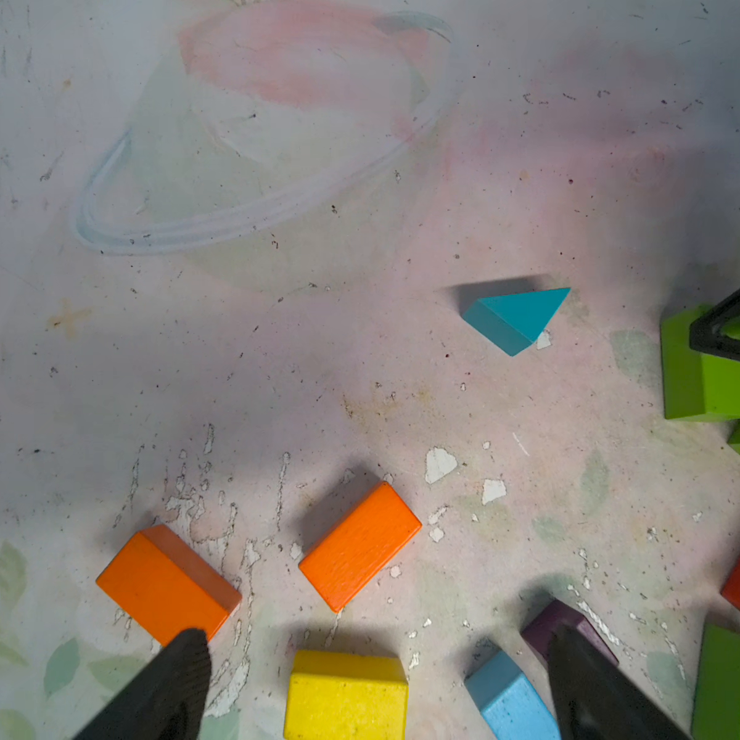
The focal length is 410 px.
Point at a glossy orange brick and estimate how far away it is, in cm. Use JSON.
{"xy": [161, 581], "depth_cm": 19.8}
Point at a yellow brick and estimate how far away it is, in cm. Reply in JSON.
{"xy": [349, 692], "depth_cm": 19.8}
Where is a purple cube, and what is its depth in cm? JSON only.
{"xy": [559, 612], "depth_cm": 22.4}
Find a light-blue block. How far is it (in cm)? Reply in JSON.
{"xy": [510, 319], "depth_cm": 22.8}
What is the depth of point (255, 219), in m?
0.26
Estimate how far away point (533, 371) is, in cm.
25.6
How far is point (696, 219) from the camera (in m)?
0.28
